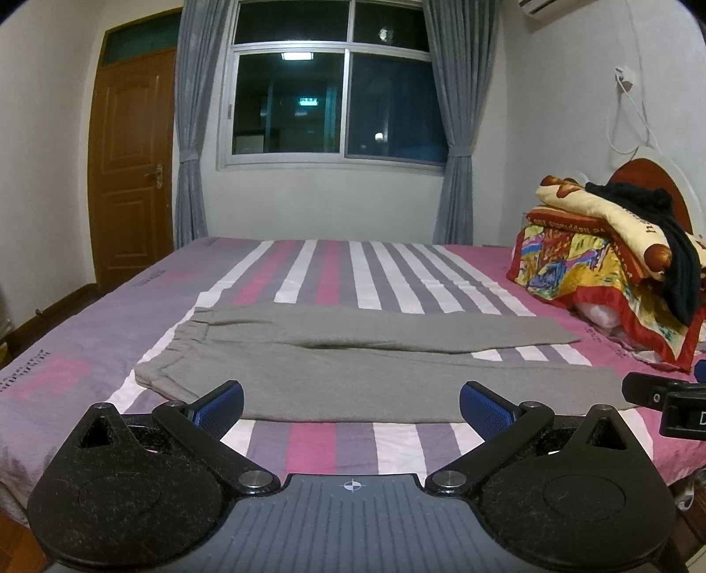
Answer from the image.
**Depth to the spot at pixel (x=143, y=243), please. Measure in m. Return JSON.**
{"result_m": 1.94}

**Depth to the spot at pixel (x=131, y=101), please. Measure in m. Return JSON.**
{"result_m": 1.55}

**Depth to the spot at pixel (x=515, y=123), please. Measure in m. Return JSON.**
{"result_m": 1.83}

**Depth to the spot at pixel (x=181, y=68), please. Measure in m. Return JSON.**
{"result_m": 1.44}

